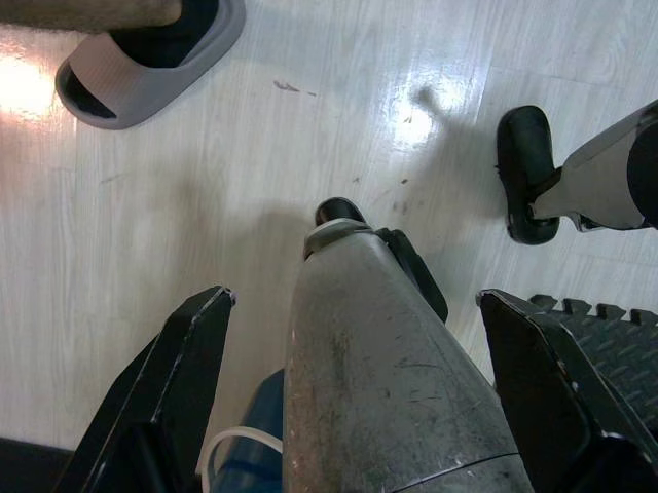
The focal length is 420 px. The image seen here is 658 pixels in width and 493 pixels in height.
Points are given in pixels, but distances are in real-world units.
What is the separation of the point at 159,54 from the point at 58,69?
184 millimetres

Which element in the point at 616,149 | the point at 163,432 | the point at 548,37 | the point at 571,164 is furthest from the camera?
the point at 548,37

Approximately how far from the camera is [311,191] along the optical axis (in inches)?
24.08

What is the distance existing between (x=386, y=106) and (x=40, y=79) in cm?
48.8

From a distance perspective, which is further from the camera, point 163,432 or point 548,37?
point 548,37

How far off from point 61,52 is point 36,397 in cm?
54.8

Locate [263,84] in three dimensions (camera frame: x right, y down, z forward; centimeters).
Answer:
(-9.8, -22.5, 58.1)

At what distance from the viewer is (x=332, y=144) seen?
59.7cm

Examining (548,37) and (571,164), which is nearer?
(571,164)

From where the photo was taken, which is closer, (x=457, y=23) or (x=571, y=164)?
(x=571, y=164)

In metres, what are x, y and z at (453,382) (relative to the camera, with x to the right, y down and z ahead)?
(0.036, 0.040, 0.124)

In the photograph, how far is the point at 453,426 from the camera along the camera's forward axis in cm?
11.0

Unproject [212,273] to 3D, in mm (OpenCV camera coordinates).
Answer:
(-187, 42, 642)

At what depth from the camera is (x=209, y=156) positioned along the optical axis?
605mm

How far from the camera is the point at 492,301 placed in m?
0.104

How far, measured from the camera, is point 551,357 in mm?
78

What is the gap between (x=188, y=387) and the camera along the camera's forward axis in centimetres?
7.9

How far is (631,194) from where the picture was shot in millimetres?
310

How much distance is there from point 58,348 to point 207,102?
0.476m

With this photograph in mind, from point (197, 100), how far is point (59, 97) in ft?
0.583

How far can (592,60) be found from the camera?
56.4cm

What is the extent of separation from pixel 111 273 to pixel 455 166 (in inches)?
21.61

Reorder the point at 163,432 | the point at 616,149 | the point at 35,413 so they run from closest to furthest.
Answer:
the point at 163,432
the point at 616,149
the point at 35,413
